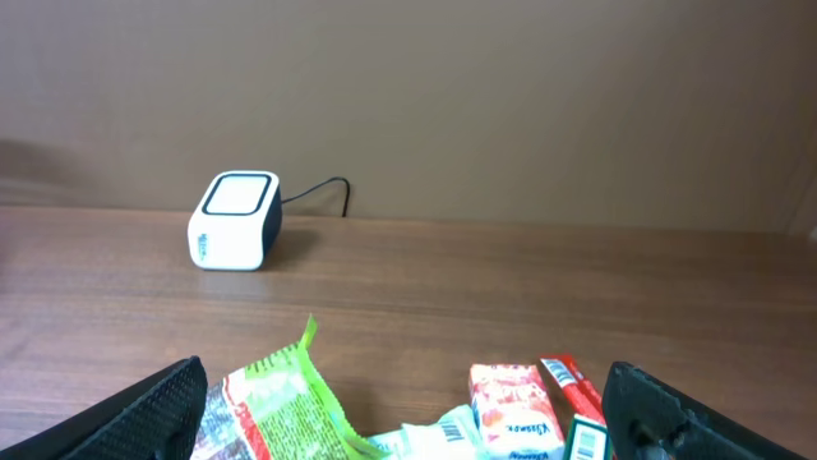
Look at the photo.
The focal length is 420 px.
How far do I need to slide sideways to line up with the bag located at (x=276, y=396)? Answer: Left 78 millimetres.
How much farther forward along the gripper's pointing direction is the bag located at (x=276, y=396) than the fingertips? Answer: 111 millimetres.
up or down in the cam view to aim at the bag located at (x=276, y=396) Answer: Down.
